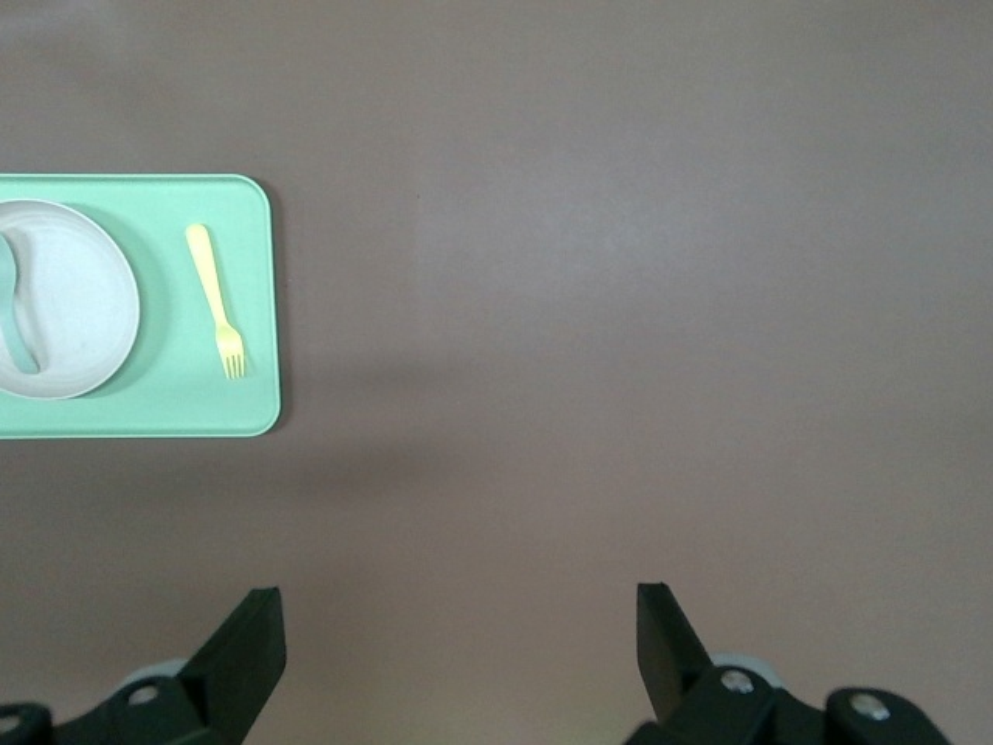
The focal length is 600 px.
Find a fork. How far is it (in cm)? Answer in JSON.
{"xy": [214, 298], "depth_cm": 60.9}
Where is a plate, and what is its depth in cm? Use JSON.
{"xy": [78, 303], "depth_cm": 60.8}
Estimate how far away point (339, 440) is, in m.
0.639
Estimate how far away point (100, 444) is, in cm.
63.3
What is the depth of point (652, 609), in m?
0.133
